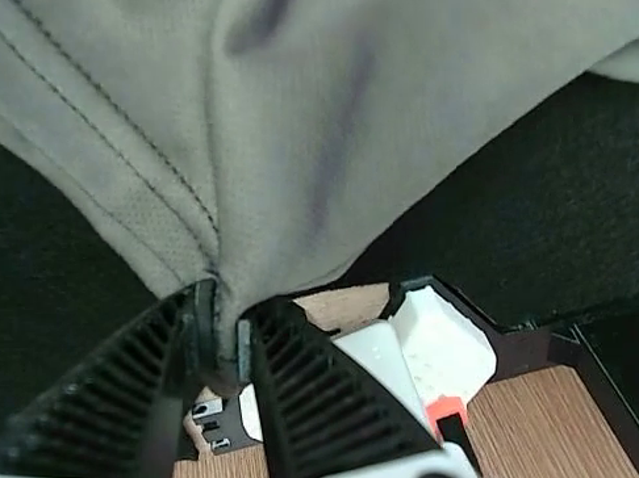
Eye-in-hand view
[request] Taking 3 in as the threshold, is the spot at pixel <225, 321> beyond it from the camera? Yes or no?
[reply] yes
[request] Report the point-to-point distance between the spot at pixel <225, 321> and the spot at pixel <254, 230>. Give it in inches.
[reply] 0.8
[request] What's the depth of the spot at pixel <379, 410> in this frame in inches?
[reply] 3.7
